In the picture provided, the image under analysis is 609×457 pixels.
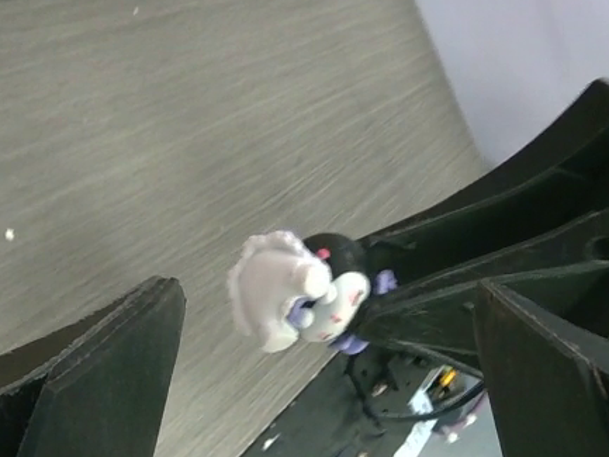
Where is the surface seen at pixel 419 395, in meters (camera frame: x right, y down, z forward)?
(0.104, 0.150, 0.492)

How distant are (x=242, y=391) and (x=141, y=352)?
276mm

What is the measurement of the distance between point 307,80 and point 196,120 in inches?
5.03

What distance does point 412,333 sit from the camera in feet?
0.589

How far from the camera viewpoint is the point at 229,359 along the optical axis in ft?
1.226

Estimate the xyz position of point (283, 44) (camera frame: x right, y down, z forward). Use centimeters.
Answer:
(-1.7, -15.5, 46.5)

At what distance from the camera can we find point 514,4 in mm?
603

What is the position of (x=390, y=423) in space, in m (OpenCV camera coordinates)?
(0.072, 0.164, 0.461)

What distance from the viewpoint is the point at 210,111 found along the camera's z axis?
1.315 ft

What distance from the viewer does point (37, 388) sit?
0.248 feet

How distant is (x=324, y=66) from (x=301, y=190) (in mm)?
127

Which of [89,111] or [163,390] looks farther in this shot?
[89,111]

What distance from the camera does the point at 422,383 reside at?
1.634 feet

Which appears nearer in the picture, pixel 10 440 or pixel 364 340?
pixel 10 440

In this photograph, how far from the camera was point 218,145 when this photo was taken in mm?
400

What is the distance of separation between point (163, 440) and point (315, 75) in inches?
12.48

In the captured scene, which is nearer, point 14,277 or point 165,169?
point 14,277

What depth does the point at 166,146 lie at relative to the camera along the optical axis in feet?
1.216

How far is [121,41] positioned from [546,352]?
34.4 cm

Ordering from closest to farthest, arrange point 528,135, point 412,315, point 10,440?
point 10,440
point 412,315
point 528,135

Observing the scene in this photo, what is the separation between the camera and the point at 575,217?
0.198 m

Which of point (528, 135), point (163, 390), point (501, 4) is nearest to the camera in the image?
point (163, 390)

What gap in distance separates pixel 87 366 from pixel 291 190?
0.357 m
